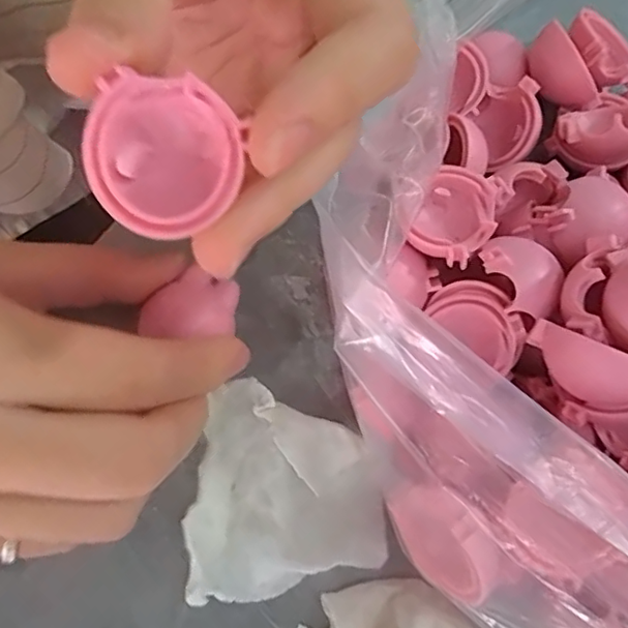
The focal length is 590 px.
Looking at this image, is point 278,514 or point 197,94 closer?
point 197,94

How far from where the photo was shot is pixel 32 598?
18.0 cm

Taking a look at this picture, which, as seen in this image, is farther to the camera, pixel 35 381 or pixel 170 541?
pixel 170 541

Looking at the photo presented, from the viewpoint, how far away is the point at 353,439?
0.610ft

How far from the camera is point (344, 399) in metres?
0.190

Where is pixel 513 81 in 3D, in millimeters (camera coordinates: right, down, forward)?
(68, -80, 199)

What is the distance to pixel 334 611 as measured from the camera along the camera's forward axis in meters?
0.172

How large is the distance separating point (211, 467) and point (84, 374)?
0.190 feet

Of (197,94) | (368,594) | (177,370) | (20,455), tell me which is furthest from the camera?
(368,594)

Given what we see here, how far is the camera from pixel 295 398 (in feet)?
0.621

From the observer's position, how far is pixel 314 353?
195 mm

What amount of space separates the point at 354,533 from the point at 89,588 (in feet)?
0.268

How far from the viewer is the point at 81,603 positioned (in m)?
0.180

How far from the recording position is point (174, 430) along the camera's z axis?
15.3 cm

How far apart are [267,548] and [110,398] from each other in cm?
7.0

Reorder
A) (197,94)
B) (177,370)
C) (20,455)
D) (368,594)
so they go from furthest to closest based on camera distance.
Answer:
(368,594), (177,370), (20,455), (197,94)

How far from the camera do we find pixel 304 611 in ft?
0.596

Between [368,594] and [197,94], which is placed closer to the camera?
[197,94]

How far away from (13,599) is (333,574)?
96mm

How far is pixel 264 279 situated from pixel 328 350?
32 mm

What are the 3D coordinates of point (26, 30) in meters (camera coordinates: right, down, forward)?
(-0.113, -0.111, 0.230)

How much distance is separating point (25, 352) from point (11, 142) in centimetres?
11.5

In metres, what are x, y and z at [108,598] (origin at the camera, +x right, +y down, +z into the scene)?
(-0.062, 0.086, 0.180)
